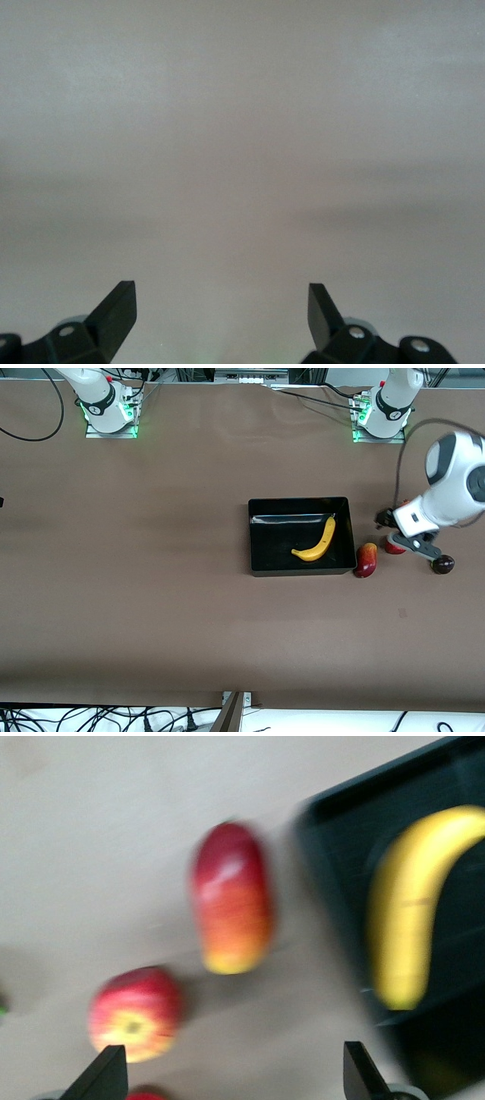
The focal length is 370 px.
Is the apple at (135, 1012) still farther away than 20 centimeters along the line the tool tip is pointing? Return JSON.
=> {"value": false}
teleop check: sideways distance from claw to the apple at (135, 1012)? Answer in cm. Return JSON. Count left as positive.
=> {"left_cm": 8.5}
